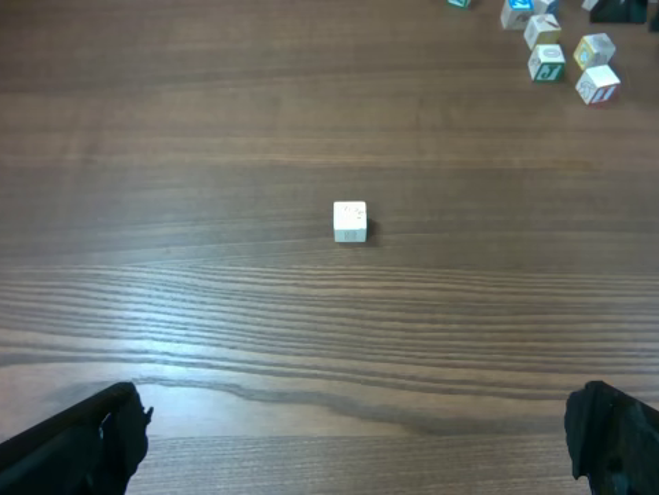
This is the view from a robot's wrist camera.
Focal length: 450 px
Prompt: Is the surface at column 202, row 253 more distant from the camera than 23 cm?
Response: yes

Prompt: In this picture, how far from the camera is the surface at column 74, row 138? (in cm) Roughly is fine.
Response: about 52 cm

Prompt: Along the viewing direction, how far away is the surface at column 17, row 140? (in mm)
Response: about 520 mm

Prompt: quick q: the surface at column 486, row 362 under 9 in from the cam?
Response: no

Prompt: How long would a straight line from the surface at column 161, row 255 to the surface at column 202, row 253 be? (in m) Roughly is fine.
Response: about 0.04 m

